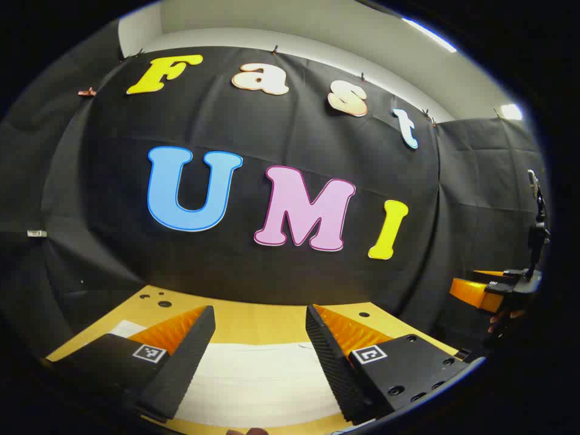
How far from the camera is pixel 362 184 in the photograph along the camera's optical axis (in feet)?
2.391

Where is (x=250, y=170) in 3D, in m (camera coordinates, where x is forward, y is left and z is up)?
(0.622, 0.130, 0.180)

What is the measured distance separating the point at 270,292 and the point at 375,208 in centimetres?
57.9

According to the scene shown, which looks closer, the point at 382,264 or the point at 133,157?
the point at 133,157

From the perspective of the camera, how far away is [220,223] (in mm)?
624

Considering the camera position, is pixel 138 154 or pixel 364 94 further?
pixel 364 94

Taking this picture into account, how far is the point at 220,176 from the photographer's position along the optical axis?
1.956 feet

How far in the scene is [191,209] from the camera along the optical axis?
0.589 meters

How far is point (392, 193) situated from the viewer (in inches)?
30.06

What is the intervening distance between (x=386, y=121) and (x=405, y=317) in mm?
1129

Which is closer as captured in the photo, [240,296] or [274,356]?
[274,356]

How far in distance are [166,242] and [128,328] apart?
38.2 cm

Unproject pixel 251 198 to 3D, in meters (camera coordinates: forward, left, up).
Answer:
(0.636, 0.130, 0.073)

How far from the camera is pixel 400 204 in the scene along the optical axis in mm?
778

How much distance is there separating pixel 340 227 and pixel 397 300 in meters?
0.633

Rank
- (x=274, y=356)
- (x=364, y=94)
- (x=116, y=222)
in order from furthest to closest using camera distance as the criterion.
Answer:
(x=364, y=94), (x=116, y=222), (x=274, y=356)

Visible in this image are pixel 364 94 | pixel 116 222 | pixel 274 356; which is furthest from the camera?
pixel 364 94

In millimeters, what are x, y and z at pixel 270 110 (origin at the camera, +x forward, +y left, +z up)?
(602, 57, 439)

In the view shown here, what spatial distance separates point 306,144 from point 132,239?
0.779 m

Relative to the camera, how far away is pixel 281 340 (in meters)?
0.502

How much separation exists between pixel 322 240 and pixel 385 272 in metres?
0.414

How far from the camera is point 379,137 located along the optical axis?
2.360 feet

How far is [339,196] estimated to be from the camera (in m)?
0.706
